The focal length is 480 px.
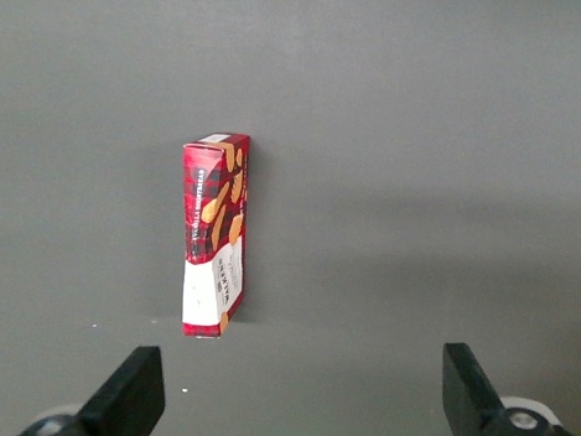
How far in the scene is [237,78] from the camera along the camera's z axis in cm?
51.4

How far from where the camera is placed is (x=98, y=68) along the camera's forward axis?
0.525 meters

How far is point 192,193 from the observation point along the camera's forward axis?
493 millimetres

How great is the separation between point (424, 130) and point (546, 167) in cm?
14.5

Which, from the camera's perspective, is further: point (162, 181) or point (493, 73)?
point (162, 181)

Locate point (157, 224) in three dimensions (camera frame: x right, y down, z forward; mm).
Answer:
(-151, 7, 570)

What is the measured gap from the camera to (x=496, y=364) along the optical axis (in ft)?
2.033

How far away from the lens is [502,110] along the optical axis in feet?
1.628

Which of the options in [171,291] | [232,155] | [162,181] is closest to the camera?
[232,155]

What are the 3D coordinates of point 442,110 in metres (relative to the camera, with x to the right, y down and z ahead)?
(0.165, -0.116, 0.503)

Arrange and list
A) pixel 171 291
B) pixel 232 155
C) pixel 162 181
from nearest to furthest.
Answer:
pixel 232 155 → pixel 162 181 → pixel 171 291

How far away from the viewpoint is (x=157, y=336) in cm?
64.1

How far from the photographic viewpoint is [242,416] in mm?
649

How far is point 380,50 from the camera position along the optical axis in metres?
0.491

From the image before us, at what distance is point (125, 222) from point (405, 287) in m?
0.337

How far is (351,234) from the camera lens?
55.7cm

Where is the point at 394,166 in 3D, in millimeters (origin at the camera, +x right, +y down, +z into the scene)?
(116, -57, 527)

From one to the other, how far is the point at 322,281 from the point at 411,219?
129 millimetres

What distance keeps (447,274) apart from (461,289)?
26 mm

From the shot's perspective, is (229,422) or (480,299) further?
(229,422)

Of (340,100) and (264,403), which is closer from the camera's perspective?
(340,100)

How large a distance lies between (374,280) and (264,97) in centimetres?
24.8

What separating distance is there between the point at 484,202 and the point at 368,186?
13.5 centimetres
